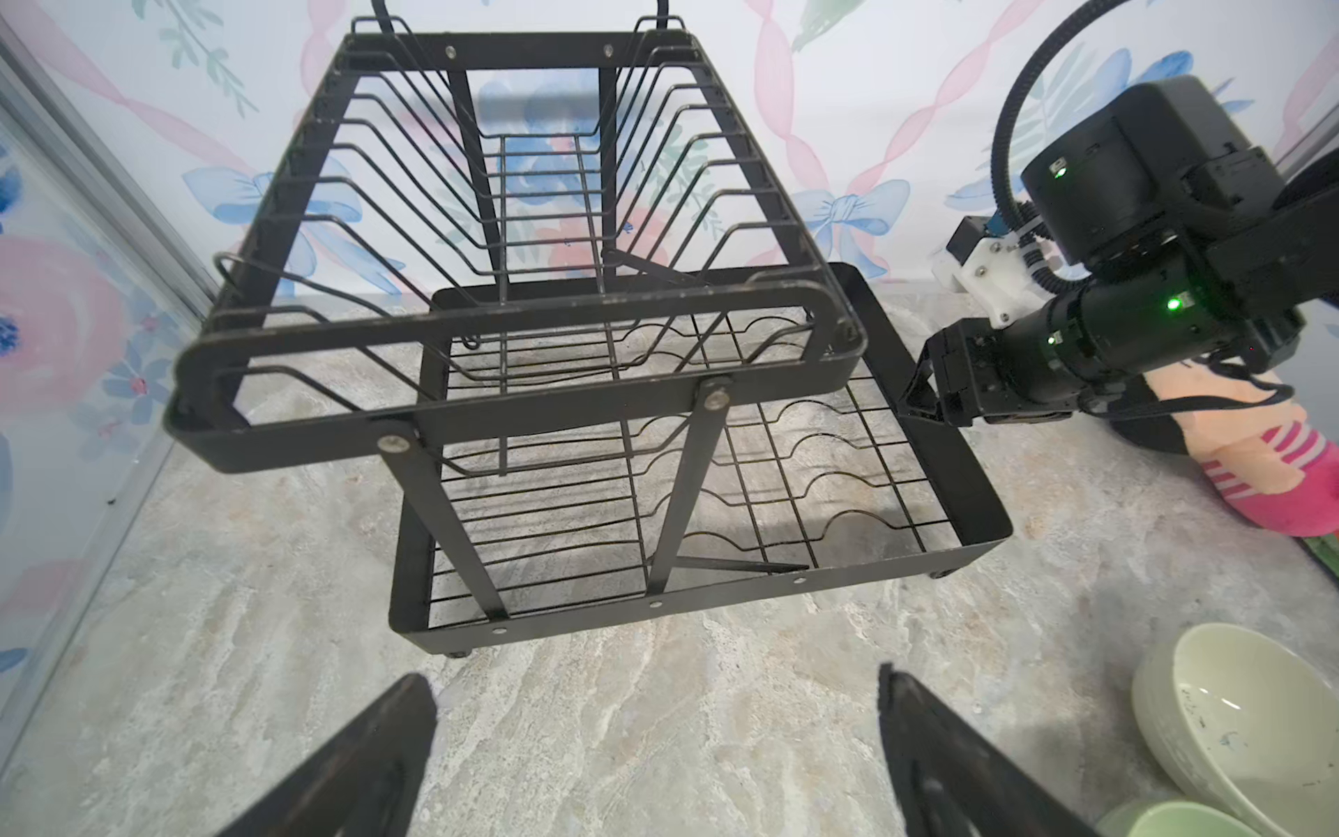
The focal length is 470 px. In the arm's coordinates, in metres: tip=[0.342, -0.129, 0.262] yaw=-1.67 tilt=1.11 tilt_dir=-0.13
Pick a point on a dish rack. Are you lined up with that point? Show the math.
Dish rack: at (621, 411)
Going straight down, the gripper lands at: (635, 765)
Offset right in the picture ≈ -0.012 m
Offset up in the picture ≈ 0.079 m
Picture right, in the arm's axes = (cos(yaw), sin(yaw)) = (cos(-1.67), sin(-1.67)) = (-0.099, -0.995)
Picture up, in the arm's axes = (-sin(yaw), cos(yaw)) = (0.995, -0.099)
Move = offset right * picture right + offset up * picture up = -0.012 * (-0.099, -0.995) + 0.079 * (0.995, -0.099) = (0.080, 0.004) m
New position = tip + move = (0.342, -0.129) + (0.080, 0.004) = (0.422, -0.125) m
Length of the move = sqrt(0.080^2 + 0.004^2) = 0.080 m
Lined up (within 0.02 m)? 0.080 >= 0.02, so no
